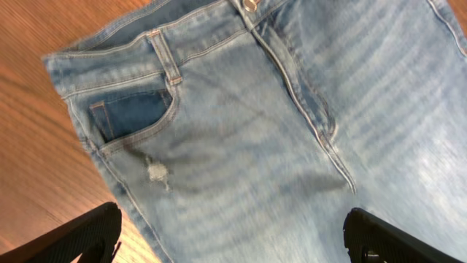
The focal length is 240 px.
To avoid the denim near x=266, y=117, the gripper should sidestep left.
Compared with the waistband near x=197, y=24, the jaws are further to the right in the image.
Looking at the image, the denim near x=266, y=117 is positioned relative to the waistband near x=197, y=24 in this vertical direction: down.
